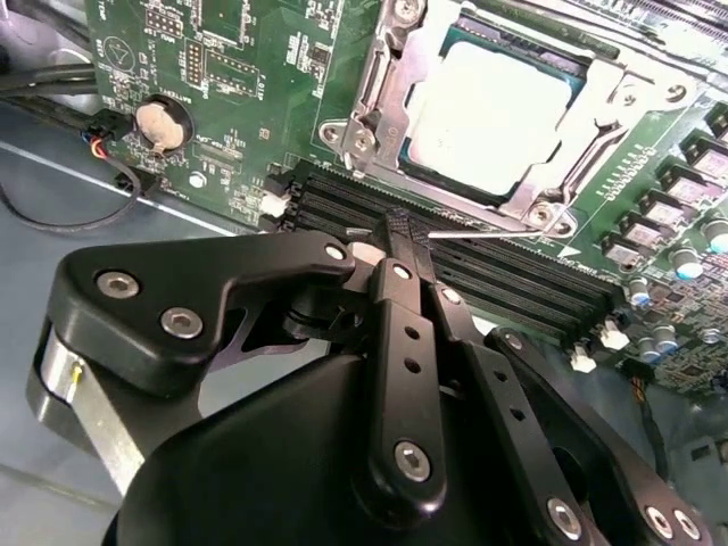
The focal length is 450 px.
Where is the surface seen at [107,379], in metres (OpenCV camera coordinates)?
(-0.039, 0.016, 0.068)

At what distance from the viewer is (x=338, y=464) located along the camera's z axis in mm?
65

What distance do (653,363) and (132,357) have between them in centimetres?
22.3

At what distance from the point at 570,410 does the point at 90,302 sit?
0.315 ft

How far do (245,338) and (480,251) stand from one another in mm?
117

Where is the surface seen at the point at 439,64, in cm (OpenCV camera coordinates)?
(2.3, -6.2, 13.4)

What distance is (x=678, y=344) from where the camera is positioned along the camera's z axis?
197mm

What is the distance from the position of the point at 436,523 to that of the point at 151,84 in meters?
0.178

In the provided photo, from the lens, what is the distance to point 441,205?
17.6cm

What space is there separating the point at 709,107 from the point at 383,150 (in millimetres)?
98

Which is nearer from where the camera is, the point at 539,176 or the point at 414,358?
the point at 414,358

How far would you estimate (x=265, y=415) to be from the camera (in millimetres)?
67

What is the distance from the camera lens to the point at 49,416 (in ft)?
0.254

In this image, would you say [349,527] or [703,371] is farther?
[703,371]

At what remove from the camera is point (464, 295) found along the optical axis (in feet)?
0.675

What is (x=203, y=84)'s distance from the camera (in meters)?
0.167

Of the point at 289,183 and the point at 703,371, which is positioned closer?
the point at 289,183

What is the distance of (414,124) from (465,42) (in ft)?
0.097

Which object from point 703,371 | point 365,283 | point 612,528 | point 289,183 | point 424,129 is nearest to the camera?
point 612,528

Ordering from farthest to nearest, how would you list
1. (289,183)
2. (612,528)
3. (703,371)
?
1. (703,371)
2. (289,183)
3. (612,528)

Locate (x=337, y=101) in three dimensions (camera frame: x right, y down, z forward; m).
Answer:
(-0.009, -0.059, 0.158)

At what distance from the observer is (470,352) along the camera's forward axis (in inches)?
3.81

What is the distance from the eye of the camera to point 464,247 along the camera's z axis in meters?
0.187
